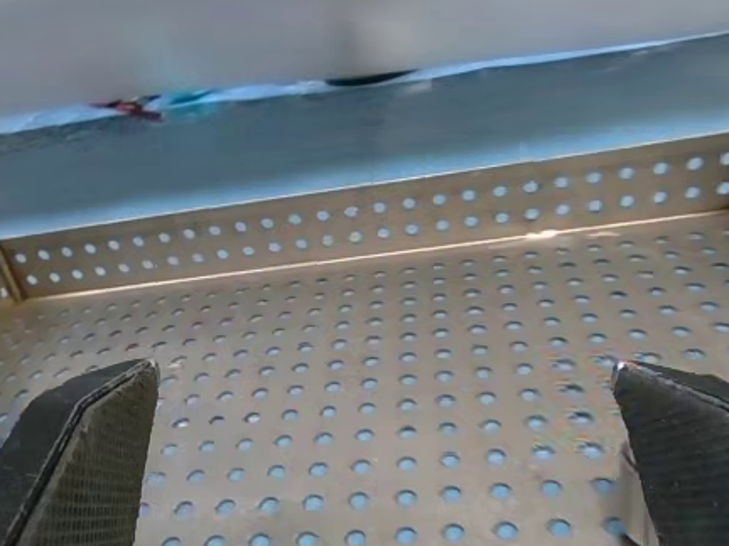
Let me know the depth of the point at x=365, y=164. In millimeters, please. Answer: 482 mm
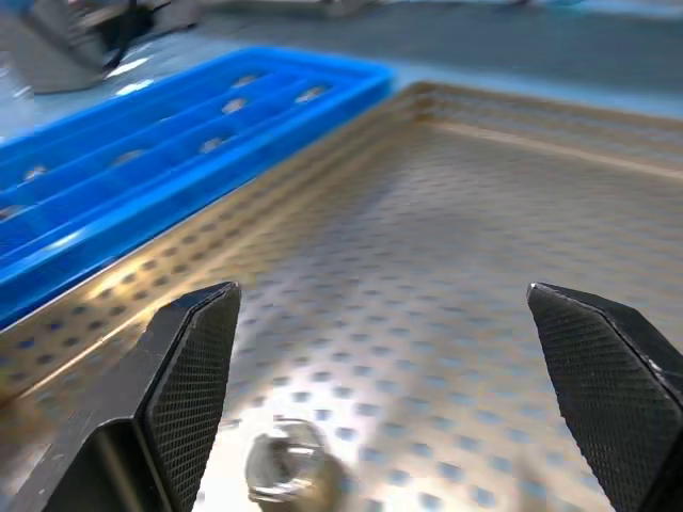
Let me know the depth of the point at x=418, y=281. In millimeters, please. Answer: 243 mm
